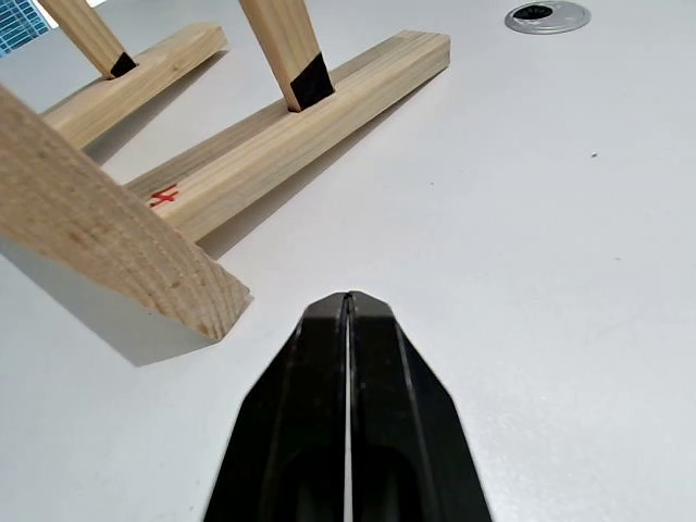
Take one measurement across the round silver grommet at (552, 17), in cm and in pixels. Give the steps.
Actual size ≈ 5.7 cm
Opposite edges: (506, 17), (589, 17)
Size in the image = 589 - 506 = 83 px
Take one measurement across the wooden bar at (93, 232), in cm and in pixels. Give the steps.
Actual size ≈ 2.4 cm
Opposite edges: (67, 265), (127, 191)
Size in the image = sqrt((127 - 67)^2 + (265 - 191)^2) = 95 px
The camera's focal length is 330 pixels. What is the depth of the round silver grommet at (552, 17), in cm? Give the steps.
Distance = focal length * actual size / size in the image = 330 * 5.7 / 83 = 22.7 cm
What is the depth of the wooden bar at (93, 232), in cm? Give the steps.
Distance = focal length * actual size / size in the image = 330 * 2.4 / 95 = 8.3 cm
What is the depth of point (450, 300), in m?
0.125
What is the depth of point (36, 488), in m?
0.112
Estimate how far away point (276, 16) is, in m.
0.141
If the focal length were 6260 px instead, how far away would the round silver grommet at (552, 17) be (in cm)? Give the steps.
Distance = focal length * actual size / size in the image = 6260 * 5.7 / 83 = 429.9 cm
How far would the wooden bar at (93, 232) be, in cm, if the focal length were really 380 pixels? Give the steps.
Distance = focal length * actual size / size in the image = 380 * 2.4 / 95 = 9.6 cm
